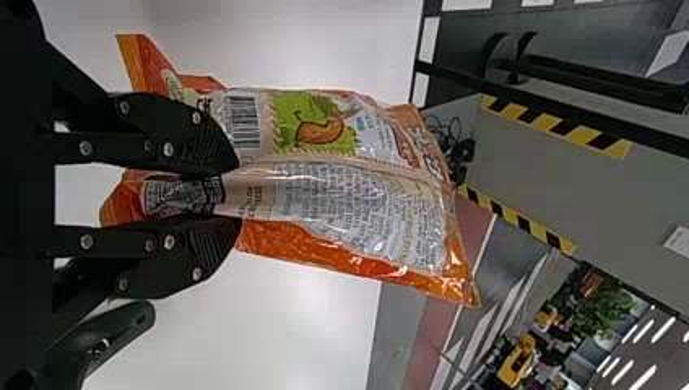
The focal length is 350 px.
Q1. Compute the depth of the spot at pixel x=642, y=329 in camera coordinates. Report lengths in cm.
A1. 875.5 cm

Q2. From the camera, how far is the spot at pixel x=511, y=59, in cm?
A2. 203.5 cm

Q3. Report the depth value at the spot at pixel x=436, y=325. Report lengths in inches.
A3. 148.6 in

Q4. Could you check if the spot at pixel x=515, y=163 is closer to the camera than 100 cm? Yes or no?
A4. No

